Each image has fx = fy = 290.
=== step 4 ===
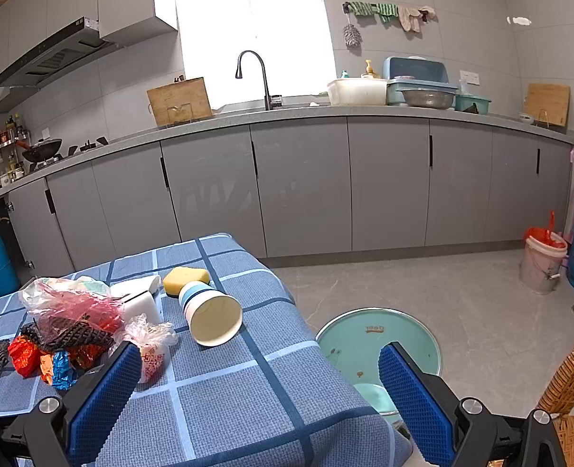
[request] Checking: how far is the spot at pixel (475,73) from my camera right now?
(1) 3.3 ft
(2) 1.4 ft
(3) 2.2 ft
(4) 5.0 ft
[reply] 4
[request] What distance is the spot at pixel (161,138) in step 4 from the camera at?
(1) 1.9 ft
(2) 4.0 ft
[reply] 2
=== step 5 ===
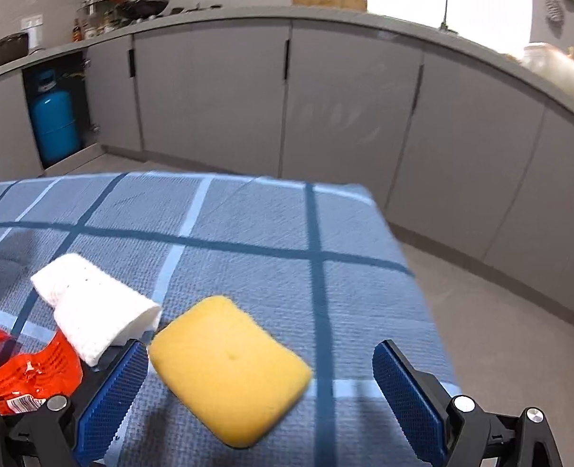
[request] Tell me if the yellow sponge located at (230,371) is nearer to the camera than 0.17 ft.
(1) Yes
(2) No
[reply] 2
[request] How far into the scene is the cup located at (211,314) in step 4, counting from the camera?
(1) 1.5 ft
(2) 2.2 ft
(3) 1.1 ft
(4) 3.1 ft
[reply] 3
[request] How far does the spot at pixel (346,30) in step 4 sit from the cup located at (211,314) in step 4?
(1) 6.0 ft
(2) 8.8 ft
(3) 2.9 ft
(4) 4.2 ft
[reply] 1
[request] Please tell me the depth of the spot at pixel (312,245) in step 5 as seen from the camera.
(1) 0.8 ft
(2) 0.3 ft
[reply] 1
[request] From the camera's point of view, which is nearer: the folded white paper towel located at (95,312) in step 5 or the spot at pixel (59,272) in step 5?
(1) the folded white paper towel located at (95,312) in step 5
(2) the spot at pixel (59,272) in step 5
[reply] 1
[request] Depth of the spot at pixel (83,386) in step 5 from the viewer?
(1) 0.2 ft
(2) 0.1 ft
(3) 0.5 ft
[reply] 1
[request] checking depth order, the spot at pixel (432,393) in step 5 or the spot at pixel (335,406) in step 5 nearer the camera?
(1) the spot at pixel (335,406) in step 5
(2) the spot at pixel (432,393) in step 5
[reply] 2
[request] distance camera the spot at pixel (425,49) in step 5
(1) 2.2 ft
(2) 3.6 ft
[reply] 1
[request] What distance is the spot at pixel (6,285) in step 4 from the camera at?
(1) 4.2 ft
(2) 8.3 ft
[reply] 1
